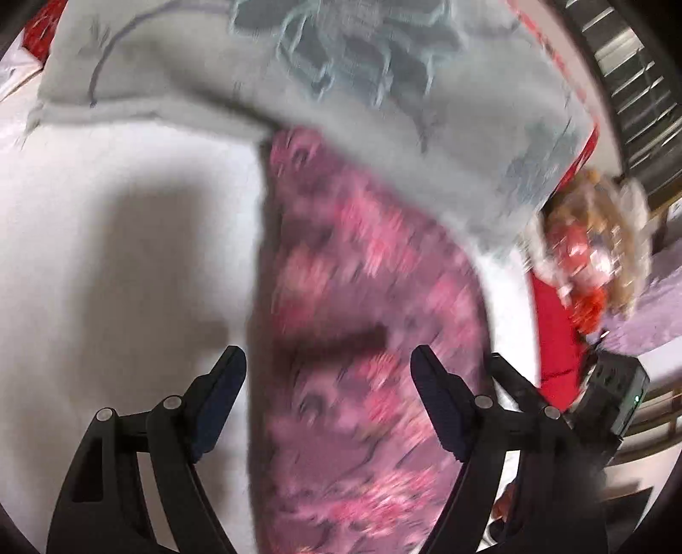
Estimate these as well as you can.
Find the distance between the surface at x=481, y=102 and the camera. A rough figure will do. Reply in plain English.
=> Estimated at 16 cm.
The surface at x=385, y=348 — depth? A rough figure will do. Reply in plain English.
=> Approximately 14 cm.
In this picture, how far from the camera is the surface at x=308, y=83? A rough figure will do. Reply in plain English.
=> 15 cm.
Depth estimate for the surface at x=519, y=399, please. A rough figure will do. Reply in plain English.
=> About 14 cm.
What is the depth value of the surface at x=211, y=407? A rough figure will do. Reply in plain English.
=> 7 cm or so.
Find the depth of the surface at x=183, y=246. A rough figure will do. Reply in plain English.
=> I'd say 15 cm.
